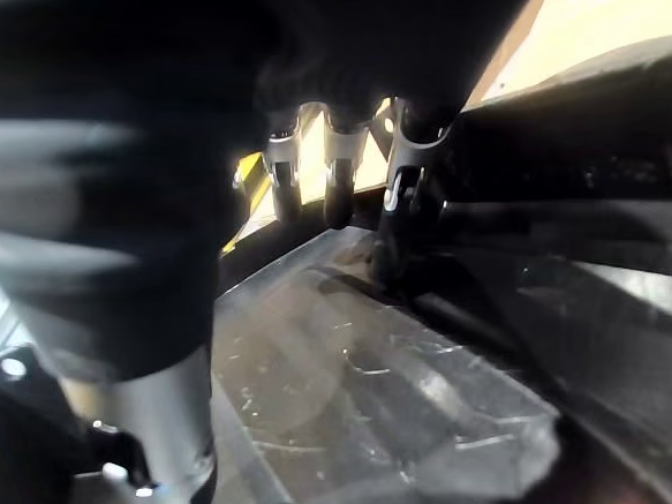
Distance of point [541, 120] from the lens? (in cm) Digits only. 10.3
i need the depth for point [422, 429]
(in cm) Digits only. 10.9
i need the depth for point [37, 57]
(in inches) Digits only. 1.3
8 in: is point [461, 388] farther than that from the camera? no
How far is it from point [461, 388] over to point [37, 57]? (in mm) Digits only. 122
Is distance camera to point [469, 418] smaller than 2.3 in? no
